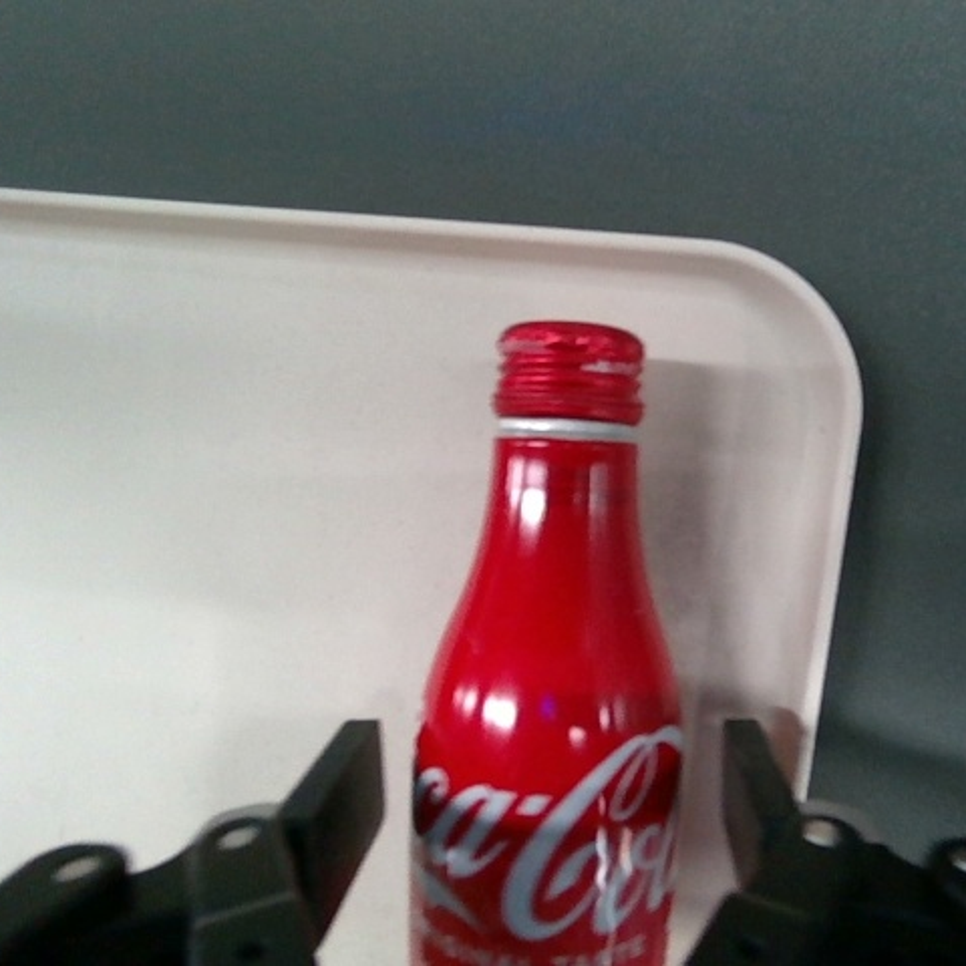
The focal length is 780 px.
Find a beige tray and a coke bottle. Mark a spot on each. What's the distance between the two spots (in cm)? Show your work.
Beige tray: pixel (178, 461), depth ~ 20.0 cm
Coke bottle: pixel (552, 642), depth ~ 13.5 cm
Offset in the image plane ~ 10.6 cm
Depth offset = 20.0 - 13.5 = 6.5 cm
Distance = sqrt(offset in the image plane**2 + depth offset**2) = sqrt(10.6**2 + 6.5**2) = 12.4 cm
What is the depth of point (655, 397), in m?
0.177
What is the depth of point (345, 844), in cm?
12.3
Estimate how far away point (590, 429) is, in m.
0.142
